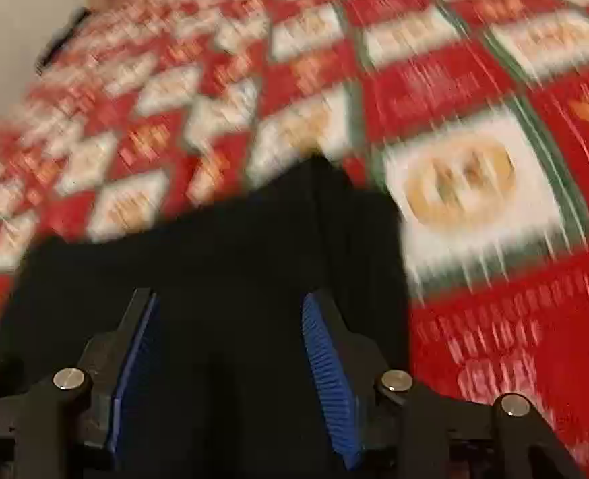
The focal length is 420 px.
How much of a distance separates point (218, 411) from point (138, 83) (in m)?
0.447

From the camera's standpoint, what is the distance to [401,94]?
243 millimetres

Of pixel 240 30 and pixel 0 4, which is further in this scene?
pixel 0 4

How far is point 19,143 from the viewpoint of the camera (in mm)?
554

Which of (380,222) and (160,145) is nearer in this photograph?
(380,222)

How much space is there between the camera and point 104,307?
0.194m

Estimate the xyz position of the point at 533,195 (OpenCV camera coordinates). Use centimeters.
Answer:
(10.2, -1.5, 15.4)

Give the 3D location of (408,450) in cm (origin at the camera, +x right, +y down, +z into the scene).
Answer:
(2.0, 3.5, 6.1)

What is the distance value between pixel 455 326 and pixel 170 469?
12.0cm

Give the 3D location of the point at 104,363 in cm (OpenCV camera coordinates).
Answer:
(-3.9, 2.7, 7.9)

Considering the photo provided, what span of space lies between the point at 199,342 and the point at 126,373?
9.6 centimetres

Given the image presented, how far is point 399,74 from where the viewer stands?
0.851 feet

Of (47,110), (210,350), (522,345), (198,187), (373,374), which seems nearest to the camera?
(373,374)

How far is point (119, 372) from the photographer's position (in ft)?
0.253

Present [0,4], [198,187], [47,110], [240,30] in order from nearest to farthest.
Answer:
[198,187], [240,30], [47,110], [0,4]

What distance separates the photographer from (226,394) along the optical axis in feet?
0.500

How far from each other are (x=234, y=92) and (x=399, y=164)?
0.197 meters

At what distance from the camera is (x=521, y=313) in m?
0.132

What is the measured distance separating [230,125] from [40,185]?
0.816 feet

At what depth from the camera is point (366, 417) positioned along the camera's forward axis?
0.072 metres

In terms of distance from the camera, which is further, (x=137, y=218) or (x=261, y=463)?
(x=137, y=218)

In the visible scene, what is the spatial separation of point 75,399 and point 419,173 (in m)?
0.173

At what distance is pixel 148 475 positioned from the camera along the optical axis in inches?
5.55
